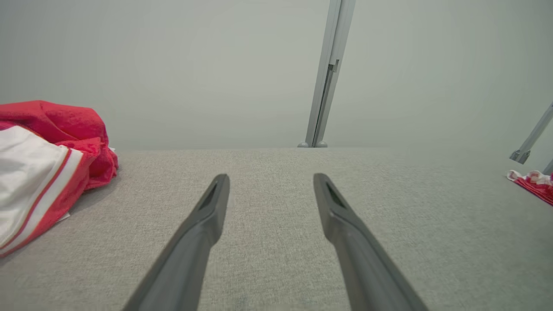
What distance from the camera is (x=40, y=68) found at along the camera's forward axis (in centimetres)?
48.6

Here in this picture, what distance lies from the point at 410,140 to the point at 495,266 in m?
0.698

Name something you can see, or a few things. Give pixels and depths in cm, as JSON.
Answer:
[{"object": "crumpled garment", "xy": [103, 163], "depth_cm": 25.2}]

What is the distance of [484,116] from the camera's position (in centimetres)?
79.3

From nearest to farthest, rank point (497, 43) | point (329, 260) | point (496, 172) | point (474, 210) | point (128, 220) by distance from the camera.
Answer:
point (329, 260)
point (128, 220)
point (474, 210)
point (496, 172)
point (497, 43)

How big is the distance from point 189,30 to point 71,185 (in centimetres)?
45.8

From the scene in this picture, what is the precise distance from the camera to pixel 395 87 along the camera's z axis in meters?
0.679

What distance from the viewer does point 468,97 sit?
0.737 m

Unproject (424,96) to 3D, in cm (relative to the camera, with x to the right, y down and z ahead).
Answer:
(50.5, -23.5, 71.1)

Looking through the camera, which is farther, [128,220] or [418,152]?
[418,152]

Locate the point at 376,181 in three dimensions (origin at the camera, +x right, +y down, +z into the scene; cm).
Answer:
(15.0, 2.4, 31.6)

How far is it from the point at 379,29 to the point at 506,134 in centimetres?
78.5

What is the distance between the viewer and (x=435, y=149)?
1.583 ft

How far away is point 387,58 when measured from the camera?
626 mm

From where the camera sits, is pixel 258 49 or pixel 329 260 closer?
pixel 329 260

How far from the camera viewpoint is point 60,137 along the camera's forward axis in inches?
8.72

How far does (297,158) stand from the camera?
36.4 centimetres

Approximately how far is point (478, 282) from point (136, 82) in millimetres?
733
